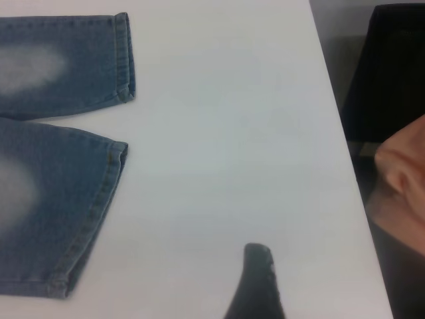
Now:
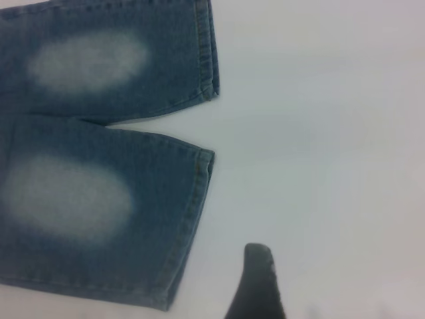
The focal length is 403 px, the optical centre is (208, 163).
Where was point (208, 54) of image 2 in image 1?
[126, 65]
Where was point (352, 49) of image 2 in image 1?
[254, 64]
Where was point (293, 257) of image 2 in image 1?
[204, 235]
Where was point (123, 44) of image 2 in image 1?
[41, 56]
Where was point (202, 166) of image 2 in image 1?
[115, 155]
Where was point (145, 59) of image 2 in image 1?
[62, 68]
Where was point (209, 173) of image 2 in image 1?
[121, 163]
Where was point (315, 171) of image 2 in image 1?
[225, 158]
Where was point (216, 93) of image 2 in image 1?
[132, 95]
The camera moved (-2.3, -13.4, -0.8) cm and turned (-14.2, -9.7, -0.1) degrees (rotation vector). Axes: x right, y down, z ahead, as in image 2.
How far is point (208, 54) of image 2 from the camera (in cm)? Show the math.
Match in image 1: (126, 65)
Lens distortion: small
Corrected for the turn = (126, 65) rotated by (14.2, 9.7, 0.1) degrees = (191, -47)
Parallax in y = -47 - 54 = -101 px
Pixels from centre = -47 - 163 = -210 px
Depth = (focal length · move down - pixels from centre · move ahead) / parallax = (403 · (-13.4) - (-210) · (-0.8)) / (-101) = (-5400.2 - 168) / (-101) = -5568.2 / (-101) = 55.1 cm
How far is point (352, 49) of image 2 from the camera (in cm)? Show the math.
Match in image 1: (254, 64)
Lens distortion: small
Corrected for the turn = (254, 64) rotated by (14.2, 9.7, 0.1) degrees = (334, -58)
Parallax in y = -58 - 49 = -107 px
Pixels from centre = -58 - 163 = -221 px
Depth = (focal length · move down - pixels from centre · move ahead) / parallax = (403 · (-13.4) - (-221) · (-0.8)) / (-107) = (-5400.2 - 176.8) / (-107) = -5577 / (-107) = 52.1 cm
